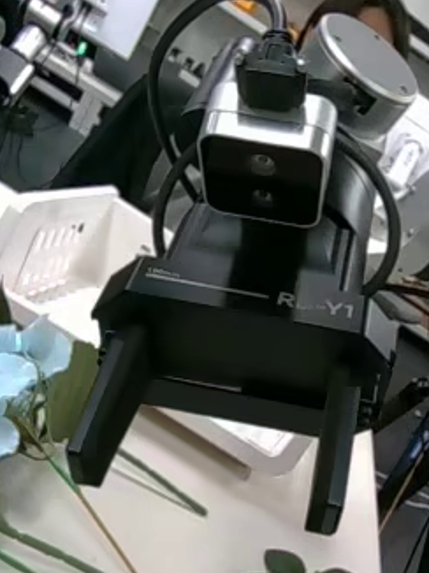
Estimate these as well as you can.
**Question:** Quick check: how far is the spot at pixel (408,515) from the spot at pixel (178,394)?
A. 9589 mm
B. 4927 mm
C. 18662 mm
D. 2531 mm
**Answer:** D

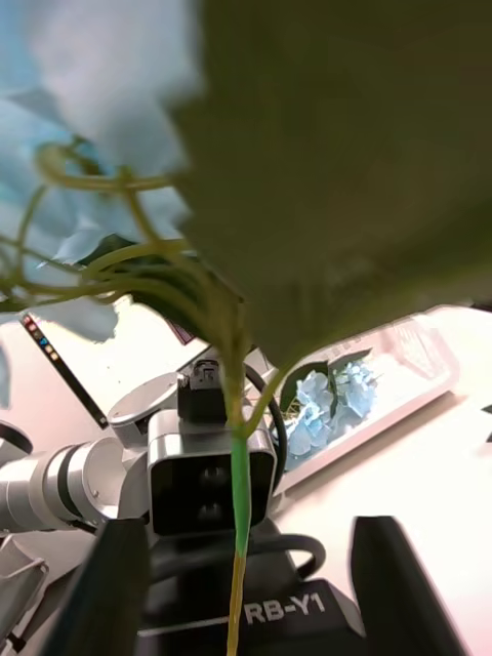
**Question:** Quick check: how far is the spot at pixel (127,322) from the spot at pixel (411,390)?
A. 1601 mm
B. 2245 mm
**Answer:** A

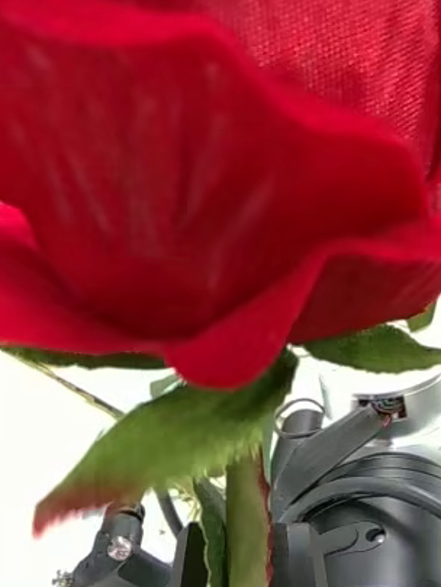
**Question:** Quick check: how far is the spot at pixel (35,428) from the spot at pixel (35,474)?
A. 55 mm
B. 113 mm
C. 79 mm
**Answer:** A

